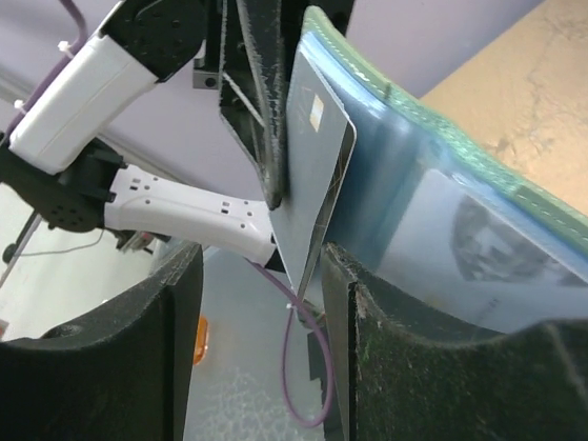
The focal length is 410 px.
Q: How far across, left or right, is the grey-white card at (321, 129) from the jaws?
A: Approximately 2.1 cm to the right.
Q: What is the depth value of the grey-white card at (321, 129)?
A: 13.9 cm, roughly.
